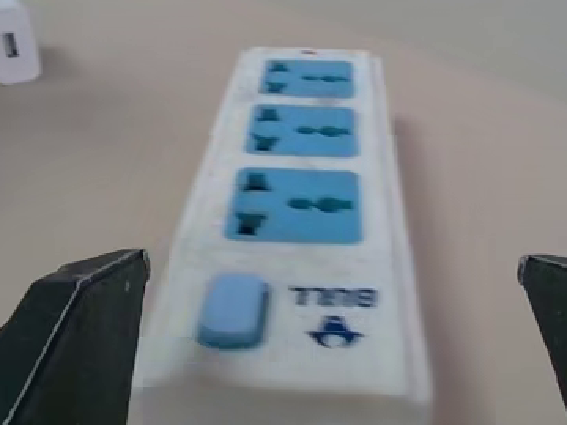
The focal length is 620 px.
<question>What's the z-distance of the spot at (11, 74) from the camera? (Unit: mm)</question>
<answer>Maybe 306 millimeters.</answer>
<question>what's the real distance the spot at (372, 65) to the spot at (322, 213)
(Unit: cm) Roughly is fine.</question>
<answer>About 11 centimeters, straight-line.</answer>
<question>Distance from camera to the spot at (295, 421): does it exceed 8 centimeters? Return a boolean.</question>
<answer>true</answer>
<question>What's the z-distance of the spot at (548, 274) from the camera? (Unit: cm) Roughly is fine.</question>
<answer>Its depth is about 10 centimeters.</answer>
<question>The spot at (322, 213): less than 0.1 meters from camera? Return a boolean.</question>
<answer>false</answer>
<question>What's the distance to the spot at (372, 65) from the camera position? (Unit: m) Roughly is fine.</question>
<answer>Approximately 0.25 meters.</answer>
